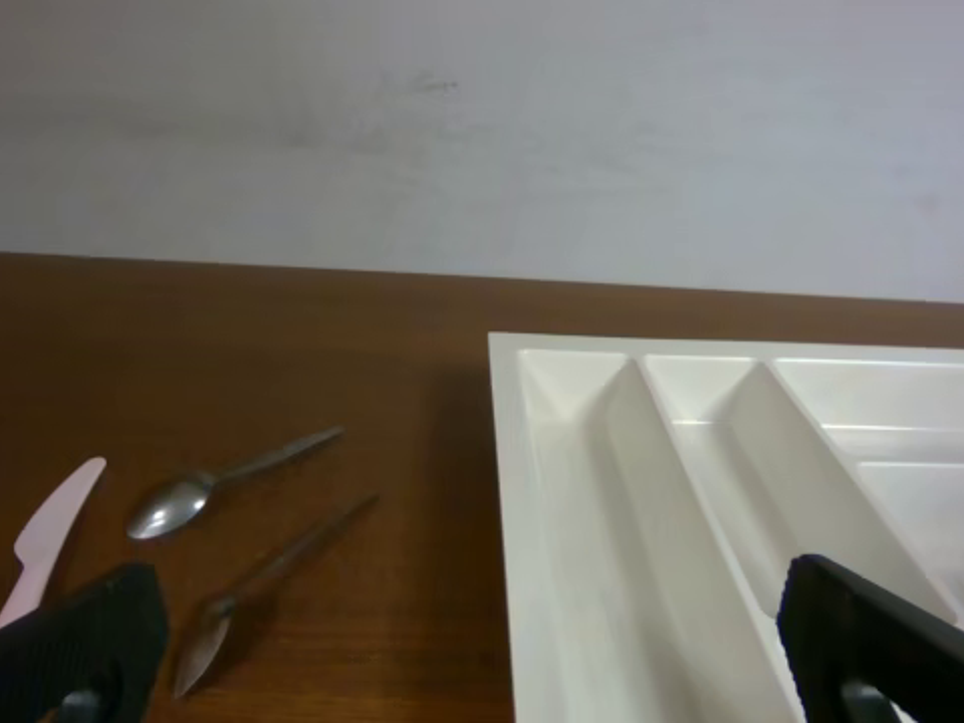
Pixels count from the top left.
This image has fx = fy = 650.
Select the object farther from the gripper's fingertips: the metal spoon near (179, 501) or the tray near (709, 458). The tray.
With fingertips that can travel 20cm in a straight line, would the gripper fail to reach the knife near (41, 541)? Yes.
